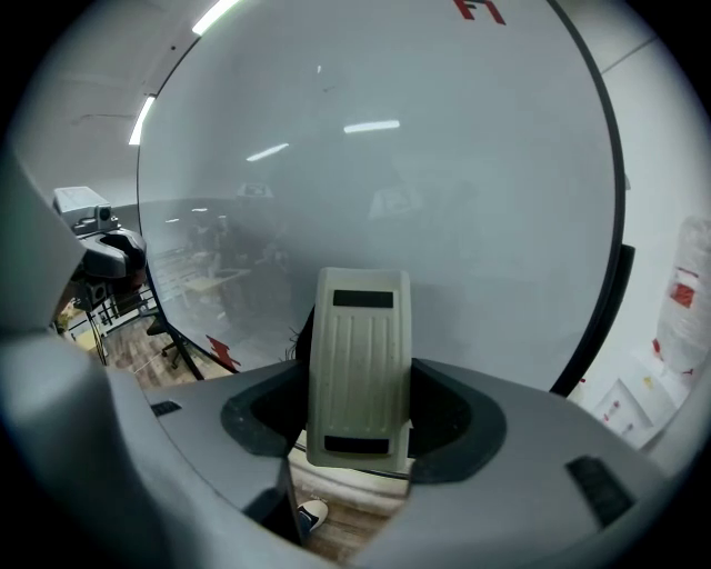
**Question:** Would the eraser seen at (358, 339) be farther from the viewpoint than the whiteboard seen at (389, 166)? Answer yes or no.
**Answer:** no

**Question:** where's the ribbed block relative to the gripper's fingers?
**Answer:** It's held between the two dark pads of the gripper fingers.

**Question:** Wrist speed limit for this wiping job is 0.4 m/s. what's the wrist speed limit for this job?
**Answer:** The wrist speed limit is 0.4 m/s.

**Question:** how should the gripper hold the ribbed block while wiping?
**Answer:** Grip it firmly by its two long sides and keep the wiping face flat against the board.

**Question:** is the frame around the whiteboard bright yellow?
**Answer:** No, the whiteboard's frame is black.

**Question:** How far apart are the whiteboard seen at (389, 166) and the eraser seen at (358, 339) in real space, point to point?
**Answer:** 129 millimeters

